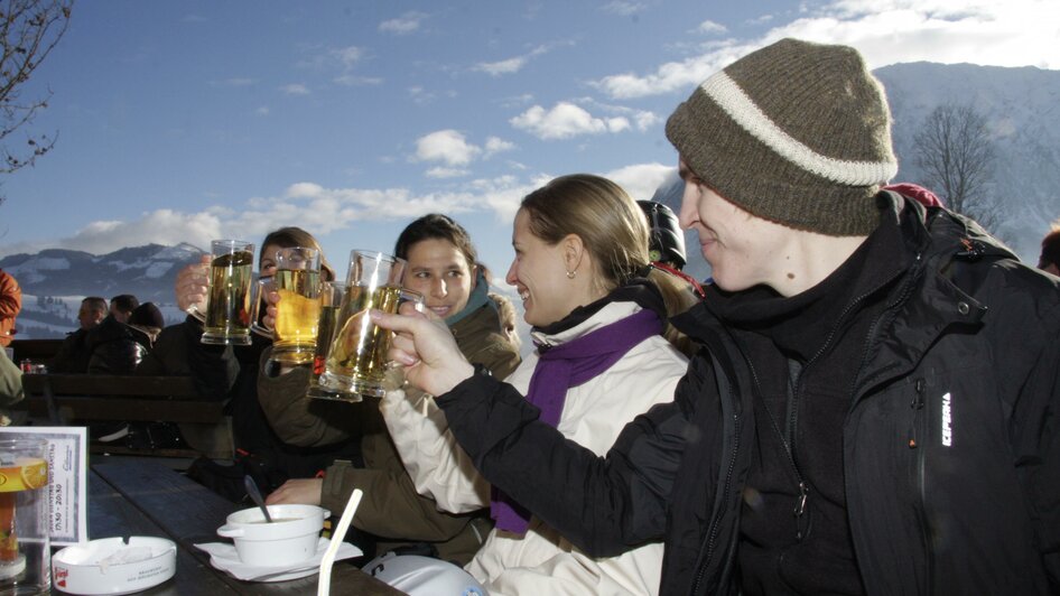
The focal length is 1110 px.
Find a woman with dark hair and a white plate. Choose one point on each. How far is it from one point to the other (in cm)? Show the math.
Woman with dark hair: pixel (381, 466), depth ~ 206.5 cm
White plate: pixel (271, 573), depth ~ 126.2 cm
Gap in the image plane ~ 1.8 cm
Depth gap = 206.5 - 126.2 = 80.3 cm
Distance = sqrt(gap in the image plane**2 + depth gap**2) = sqrt(1.8**2 + 80.3**2) = 80.3 cm
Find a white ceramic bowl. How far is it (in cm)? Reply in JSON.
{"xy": [276, 533], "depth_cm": 127.9}
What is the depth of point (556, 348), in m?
1.675
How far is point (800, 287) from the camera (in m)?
1.292
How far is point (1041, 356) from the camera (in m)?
1.098
